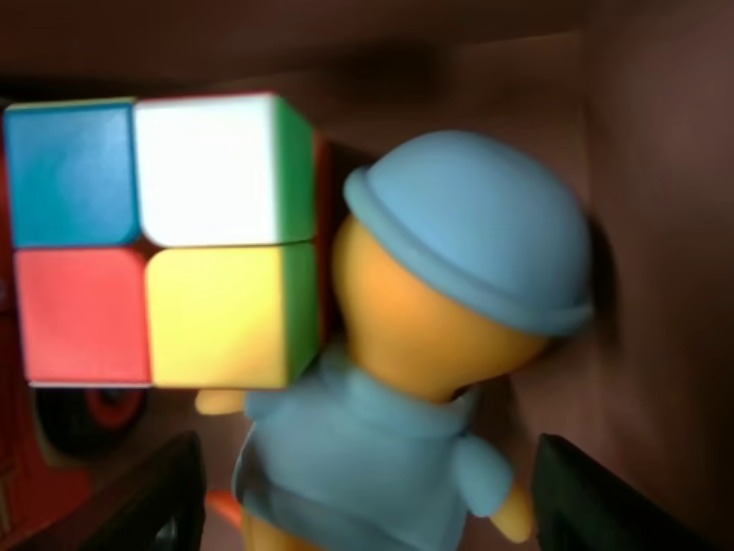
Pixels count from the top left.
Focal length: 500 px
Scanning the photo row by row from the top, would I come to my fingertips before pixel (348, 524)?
yes
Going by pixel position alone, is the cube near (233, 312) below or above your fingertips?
above
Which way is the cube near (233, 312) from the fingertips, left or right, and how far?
left 24 millimeters
